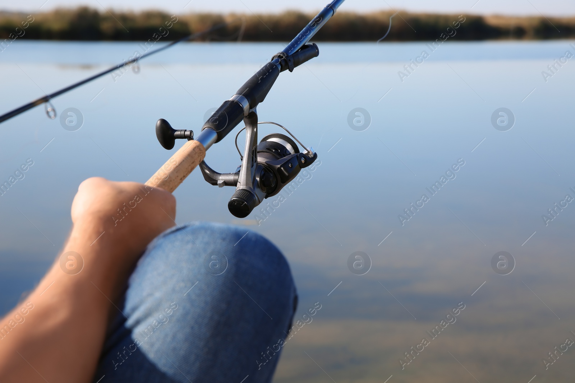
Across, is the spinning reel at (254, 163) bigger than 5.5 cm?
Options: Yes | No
Yes
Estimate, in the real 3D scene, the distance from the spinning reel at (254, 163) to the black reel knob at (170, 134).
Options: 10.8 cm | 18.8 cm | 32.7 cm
10.8 cm
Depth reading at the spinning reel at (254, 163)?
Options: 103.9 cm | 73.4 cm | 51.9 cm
73.4 cm
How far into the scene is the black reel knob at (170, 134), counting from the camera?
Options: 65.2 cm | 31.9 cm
65.2 cm
